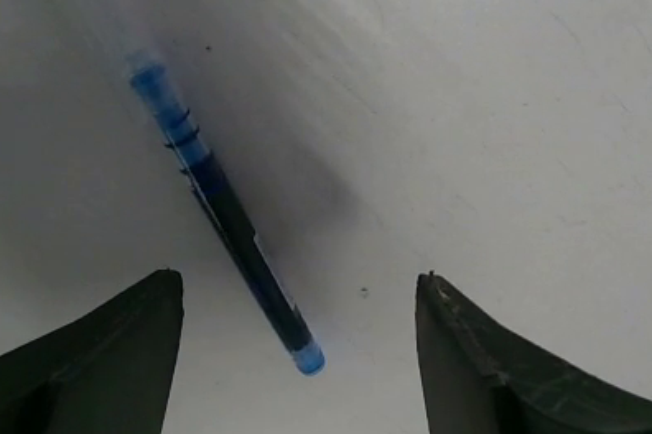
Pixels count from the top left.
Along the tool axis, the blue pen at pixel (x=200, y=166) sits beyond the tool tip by 3.1 cm.
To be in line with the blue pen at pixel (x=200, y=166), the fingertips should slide 2.5 cm left.
